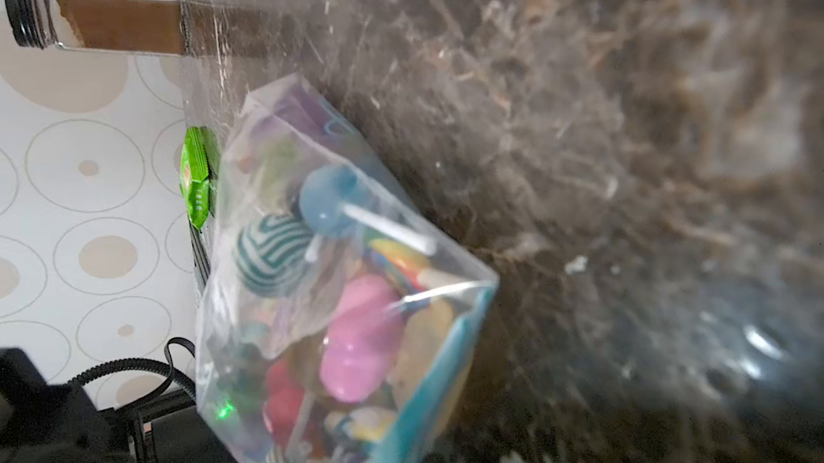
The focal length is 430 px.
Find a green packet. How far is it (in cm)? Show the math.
Pixel: (197, 174)
Endpoints: (194, 226), (201, 126)
Size in pixels = sqrt((201 - 194)^2 + (226 - 126)^2) = 100 px
True size ≈ 9.1 cm
Depth = focal length * true size / size in pixels = 430 * 9.1 / 100 = 39.1 cm
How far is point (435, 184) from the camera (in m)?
0.093
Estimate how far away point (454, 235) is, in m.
0.090
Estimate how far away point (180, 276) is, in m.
0.603
